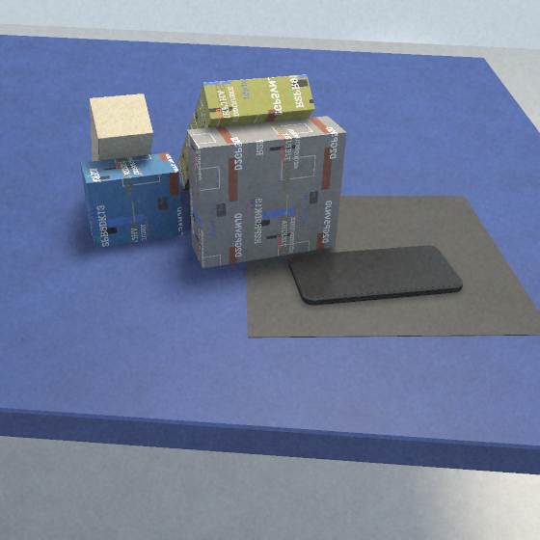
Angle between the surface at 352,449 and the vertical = 0°
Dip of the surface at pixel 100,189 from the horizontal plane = 90°
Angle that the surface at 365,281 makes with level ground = 0°
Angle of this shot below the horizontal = 34°
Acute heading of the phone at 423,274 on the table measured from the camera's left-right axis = 11°
